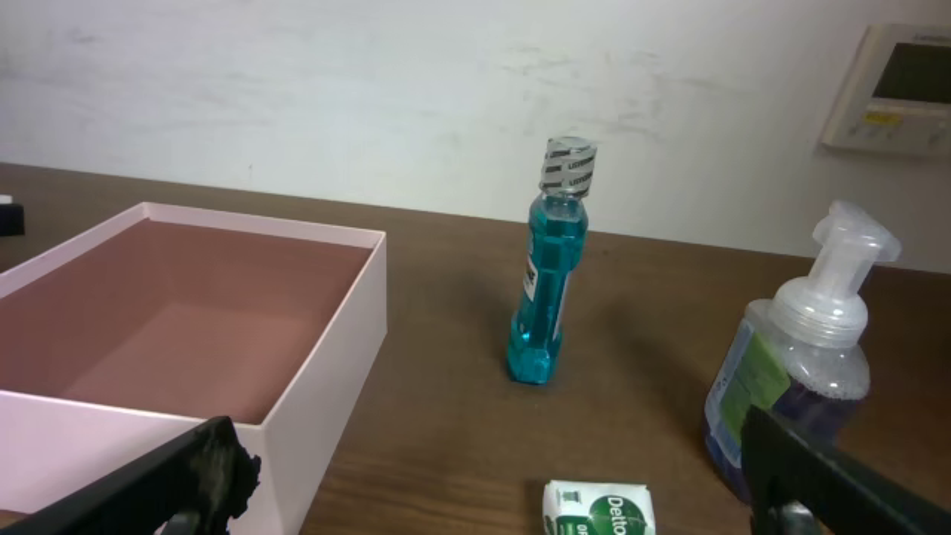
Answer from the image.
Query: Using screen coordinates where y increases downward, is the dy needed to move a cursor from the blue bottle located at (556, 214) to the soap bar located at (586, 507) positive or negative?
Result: positive
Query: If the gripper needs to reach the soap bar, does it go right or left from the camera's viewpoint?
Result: right
